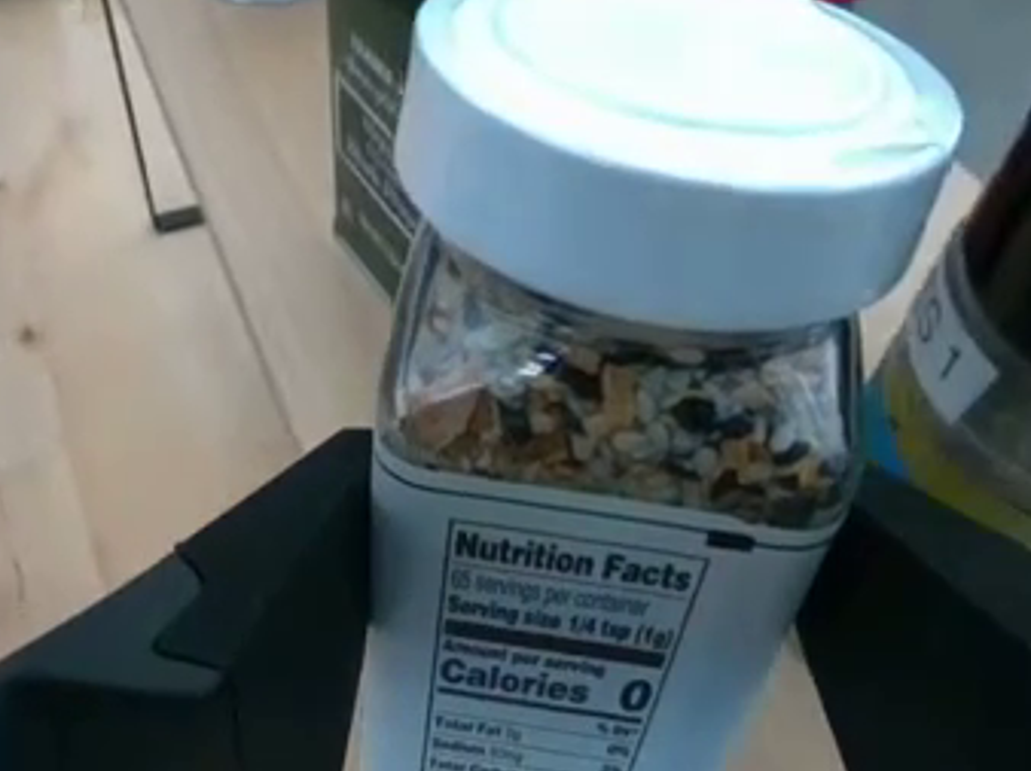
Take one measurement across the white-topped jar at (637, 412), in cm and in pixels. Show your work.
True size ≈ 4.0 cm
Opposite edges: (382, 394), (854, 428)
Apparent size = sqrt((854 - 382)^2 + (428 - 394)^2) = 473 px
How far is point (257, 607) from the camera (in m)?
0.066
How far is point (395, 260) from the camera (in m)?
0.209
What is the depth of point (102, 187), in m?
0.452
